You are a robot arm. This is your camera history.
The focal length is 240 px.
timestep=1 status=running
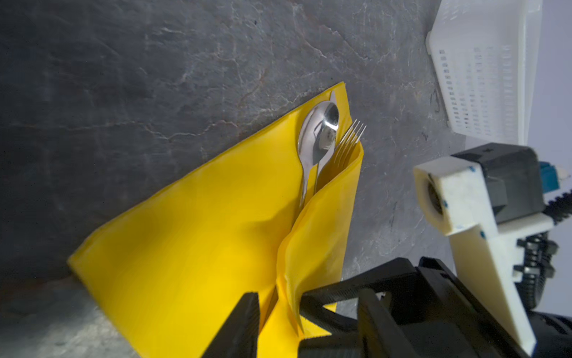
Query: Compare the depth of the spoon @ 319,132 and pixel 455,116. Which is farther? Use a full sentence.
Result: Of the two, the spoon @ 319,132 and pixel 455,116, the farther is pixel 455,116.
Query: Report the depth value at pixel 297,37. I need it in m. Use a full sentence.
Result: In this image, the depth of pixel 297,37 is roughly 0.164 m.
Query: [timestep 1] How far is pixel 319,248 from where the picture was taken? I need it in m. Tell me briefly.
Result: The camera sees pixel 319,248 at a depth of 0.176 m.
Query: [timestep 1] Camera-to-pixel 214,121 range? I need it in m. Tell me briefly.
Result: Pixel 214,121 has a depth from the camera of 0.133 m.
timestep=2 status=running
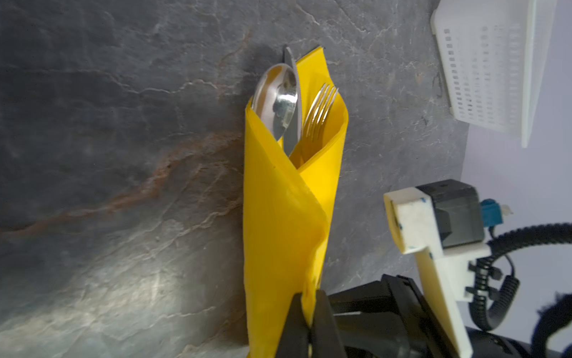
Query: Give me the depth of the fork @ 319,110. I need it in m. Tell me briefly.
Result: The fork @ 319,110 sits 0.180 m from the camera.
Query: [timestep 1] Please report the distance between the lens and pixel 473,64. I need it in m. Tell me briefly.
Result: Along the camera's viewing axis, pixel 473,64 is 0.282 m out.
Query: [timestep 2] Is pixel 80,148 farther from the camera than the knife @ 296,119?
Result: no
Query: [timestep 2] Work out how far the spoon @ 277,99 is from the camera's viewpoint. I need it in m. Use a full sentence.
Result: The distance between the lens and the spoon @ 277,99 is 0.144 m.
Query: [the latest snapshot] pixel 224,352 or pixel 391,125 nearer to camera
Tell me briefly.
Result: Depth-wise, of pixel 224,352 and pixel 391,125, the nearer is pixel 224,352.
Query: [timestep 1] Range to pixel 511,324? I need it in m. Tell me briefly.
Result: Pixel 511,324 sits 0.109 m from the camera.
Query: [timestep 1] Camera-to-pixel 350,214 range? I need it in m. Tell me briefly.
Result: Along the camera's viewing axis, pixel 350,214 is 0.197 m out.
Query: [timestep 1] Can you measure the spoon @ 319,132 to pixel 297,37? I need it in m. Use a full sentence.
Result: The direct distance between the spoon @ 319,132 and pixel 297,37 works out to 0.063 m.
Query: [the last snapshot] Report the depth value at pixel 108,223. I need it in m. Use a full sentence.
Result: The distance from the camera to pixel 108,223 comes out to 0.113 m.
